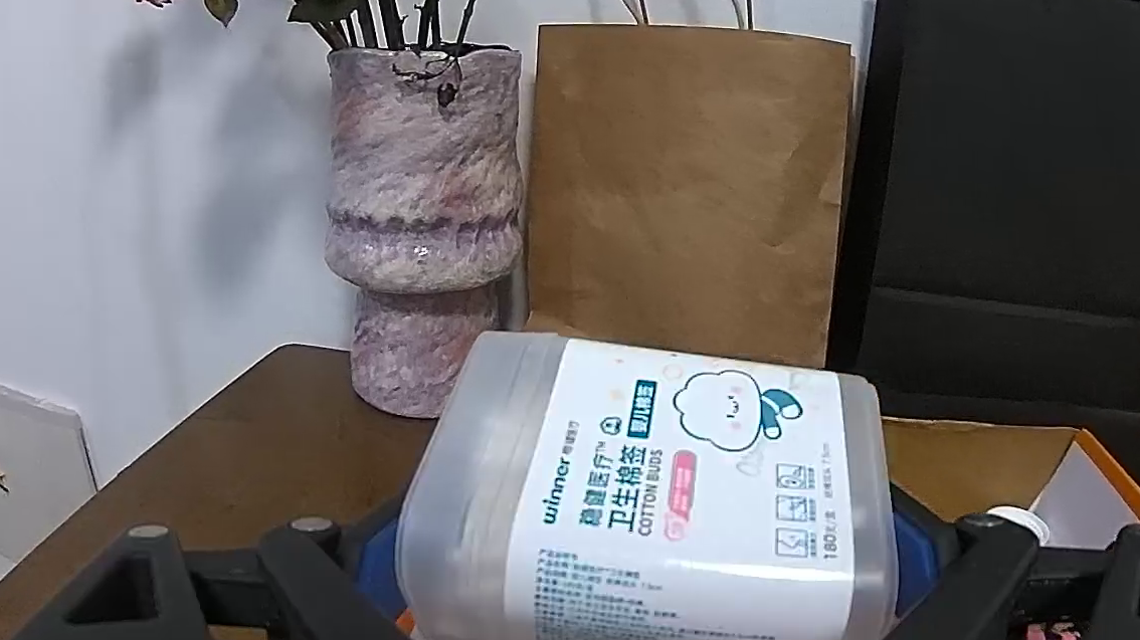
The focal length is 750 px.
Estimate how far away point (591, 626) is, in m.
0.109
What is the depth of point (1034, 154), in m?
0.395
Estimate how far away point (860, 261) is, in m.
0.452
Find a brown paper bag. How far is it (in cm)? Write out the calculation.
Pixel: (685, 152)
Opposite edges: (535, 113), (844, 141)
Span in the image = √((844 − 535)² + (141 − 113)²) = 310 px
True span ≈ 20.4 cm
Depth = focal length × true span / span in the image = 750 × 20.4 / 310 = 49.4 cm
